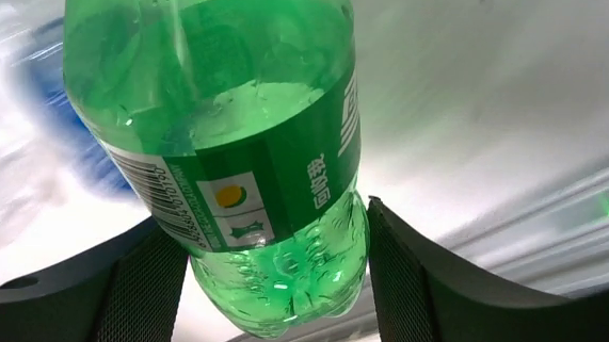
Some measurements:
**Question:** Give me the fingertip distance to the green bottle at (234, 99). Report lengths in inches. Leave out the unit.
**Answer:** 3

